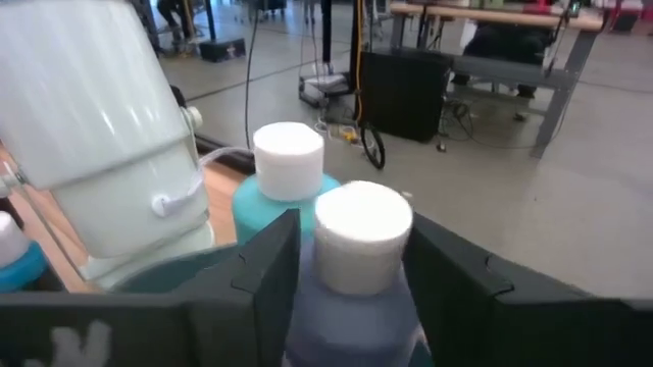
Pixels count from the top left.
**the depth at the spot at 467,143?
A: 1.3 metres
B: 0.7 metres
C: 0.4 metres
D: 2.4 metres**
D

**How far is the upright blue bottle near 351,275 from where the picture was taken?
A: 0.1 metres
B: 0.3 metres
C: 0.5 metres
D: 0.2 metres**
A

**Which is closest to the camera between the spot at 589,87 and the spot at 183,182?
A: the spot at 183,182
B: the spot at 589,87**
A

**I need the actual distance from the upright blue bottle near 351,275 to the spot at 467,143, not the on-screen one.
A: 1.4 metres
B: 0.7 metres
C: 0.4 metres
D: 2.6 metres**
D

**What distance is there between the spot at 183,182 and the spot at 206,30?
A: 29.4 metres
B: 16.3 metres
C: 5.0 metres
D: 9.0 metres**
C

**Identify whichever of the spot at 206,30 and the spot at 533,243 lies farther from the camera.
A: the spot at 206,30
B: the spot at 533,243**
A

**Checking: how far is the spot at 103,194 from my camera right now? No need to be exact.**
0.2 metres

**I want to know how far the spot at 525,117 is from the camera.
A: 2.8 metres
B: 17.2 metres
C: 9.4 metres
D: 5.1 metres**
A

